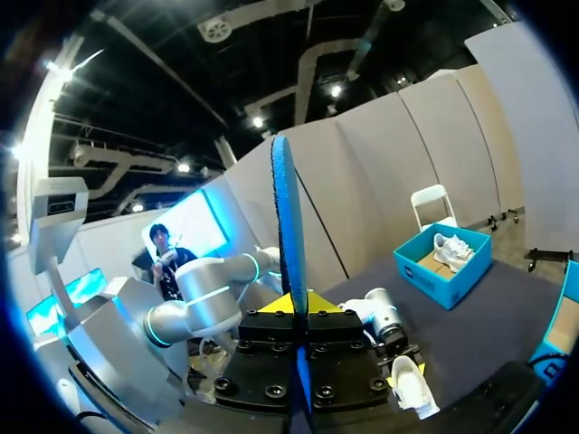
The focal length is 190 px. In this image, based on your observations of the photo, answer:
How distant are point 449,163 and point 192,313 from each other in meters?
2.35

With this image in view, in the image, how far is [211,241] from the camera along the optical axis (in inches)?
74.38

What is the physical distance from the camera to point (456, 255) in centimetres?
58.8

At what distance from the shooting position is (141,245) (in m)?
2.17

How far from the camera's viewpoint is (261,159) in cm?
174.5

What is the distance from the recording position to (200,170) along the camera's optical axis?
15.566 feet

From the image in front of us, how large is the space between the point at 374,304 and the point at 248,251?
1742mm

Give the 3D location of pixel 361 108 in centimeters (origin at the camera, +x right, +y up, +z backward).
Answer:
(63.9, 122.9, -172.7)

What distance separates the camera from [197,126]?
387.2 centimetres

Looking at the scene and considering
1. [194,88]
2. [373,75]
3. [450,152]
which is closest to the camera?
[450,152]

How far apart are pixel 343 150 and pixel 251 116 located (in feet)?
13.00

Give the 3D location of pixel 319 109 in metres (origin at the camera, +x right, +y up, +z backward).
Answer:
(0.503, 3.250, -4.798)

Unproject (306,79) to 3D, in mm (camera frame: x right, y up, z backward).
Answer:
(101, 3756, -3959)

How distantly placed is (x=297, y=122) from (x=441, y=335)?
5551mm

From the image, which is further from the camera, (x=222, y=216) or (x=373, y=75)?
(x=373, y=75)

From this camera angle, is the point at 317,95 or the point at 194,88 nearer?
the point at 194,88

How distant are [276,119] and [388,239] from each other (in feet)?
14.22

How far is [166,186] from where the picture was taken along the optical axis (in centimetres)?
424.8

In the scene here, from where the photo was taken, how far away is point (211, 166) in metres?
4.87

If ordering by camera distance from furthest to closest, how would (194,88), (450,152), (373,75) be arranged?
(373,75), (194,88), (450,152)

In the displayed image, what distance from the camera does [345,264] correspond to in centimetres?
185.4

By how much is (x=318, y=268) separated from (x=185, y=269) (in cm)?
156.1

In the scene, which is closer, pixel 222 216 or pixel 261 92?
pixel 222 216
